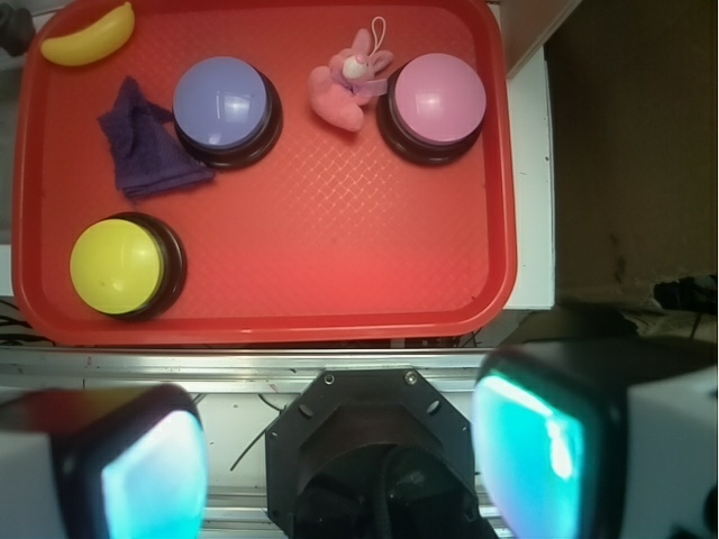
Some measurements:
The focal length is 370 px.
1. Compute the depth of the purple button at pixel (225, 109) in camera coordinates. Answer in m. A rough figure will do.
0.26
2. From the camera, how far is the towel at pixel (145, 139) (m)? A rough figure will do.
0.28
3. i need the depth for the spot at pixel (499, 250)
Answer in m. A rough figure will do.
0.30
4. At what distance from the camera does the metal rail at pixel (225, 365) appear (m)? A rough figure will do.
0.29
5. Guess how far the spot at pixel (382, 85) is from the lens. Answer in m. A rough figure will do.
0.27
6. Is the spot at pixel (157, 331) at less than 0.41 m from the camera?
yes
7. What is the depth value of the spot at pixel (491, 305) (m)? A rough figure will do.
0.29
8. Work out how far the spot at pixel (226, 487) is from the camera's viewpoint. Answer in m. A rough figure will do.
0.30
